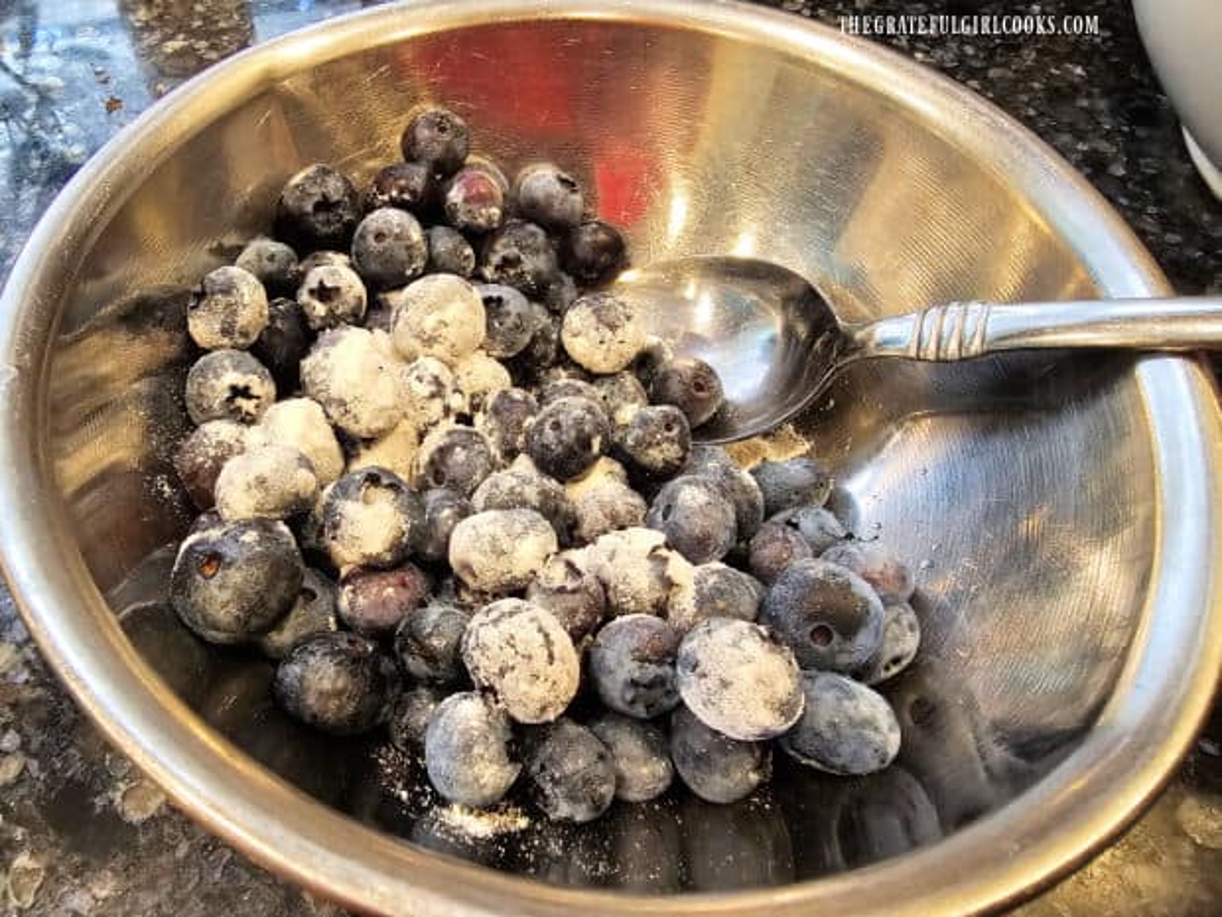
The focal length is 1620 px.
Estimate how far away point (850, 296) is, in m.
0.236
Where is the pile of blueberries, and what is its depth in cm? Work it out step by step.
Location: (509, 505)
Endpoints: (219, 269), (870, 772)
Size in pixels = √((870 - 219)² + (772 - 269)²) = 823 px
True size ≈ 10.0 cm
Distance from the camera = focal length · true size / size in pixels = 1620 · 10.0 / 823 = 19.7 cm
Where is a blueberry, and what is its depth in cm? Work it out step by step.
Location: (235, 578)
Endpoints: (178, 614), (296, 545)
Size in pixels = √((296 - 178)² + (614 - 545)²) = 137 px
True size ≈ 1.5 cm
Distance from the camera = focal length · true size / size in pixels = 1620 · 1.5 / 137 = 17.7 cm
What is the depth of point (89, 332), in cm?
19.3
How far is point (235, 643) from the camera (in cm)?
18.5
